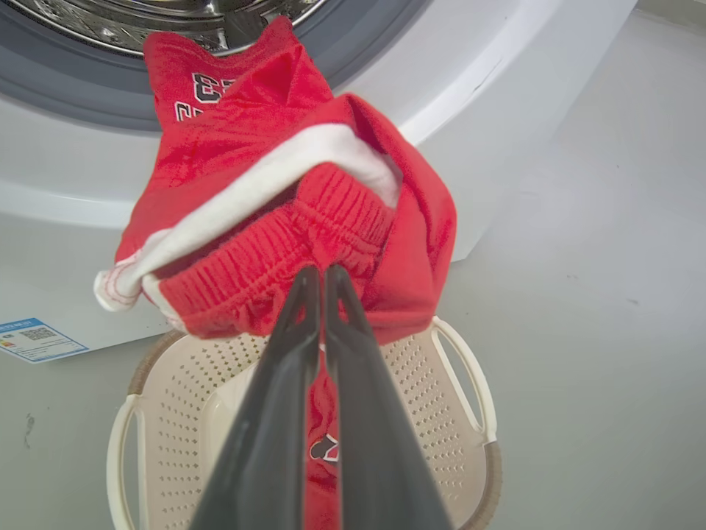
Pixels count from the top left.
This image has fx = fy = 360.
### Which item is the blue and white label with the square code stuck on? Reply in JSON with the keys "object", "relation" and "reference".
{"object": "blue and white label", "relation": "on", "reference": "washing machine"}

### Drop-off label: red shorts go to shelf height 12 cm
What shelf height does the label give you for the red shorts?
The label gives a shelf height of 12 cm.

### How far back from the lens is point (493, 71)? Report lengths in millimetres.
270

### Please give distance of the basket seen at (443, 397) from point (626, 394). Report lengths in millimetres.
290

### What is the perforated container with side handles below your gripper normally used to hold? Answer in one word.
Laundry

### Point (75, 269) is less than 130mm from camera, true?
Nope

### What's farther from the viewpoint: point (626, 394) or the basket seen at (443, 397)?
point (626, 394)

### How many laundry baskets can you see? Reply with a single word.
One

